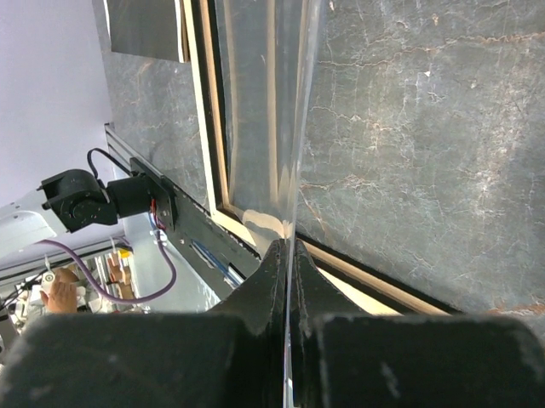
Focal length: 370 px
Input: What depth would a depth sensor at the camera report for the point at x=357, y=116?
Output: In this image, the depth of the point at x=357, y=116 is roughly 22.5 cm.
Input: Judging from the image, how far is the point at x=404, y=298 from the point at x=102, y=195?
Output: Measured in 3D, the distance from the point at x=404, y=298 to the point at x=102, y=195 is 47.3 cm.
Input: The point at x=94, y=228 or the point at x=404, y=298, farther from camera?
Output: Seen from the camera, of the point at x=94, y=228 and the point at x=404, y=298 the further one is the point at x=94, y=228.
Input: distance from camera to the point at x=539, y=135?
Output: Looking through the camera, the point at x=539, y=135 is about 14.6 cm away.
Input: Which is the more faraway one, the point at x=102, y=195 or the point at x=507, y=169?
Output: In terms of distance to the camera, between the point at x=102, y=195 and the point at x=507, y=169 the larger belongs to the point at x=102, y=195.
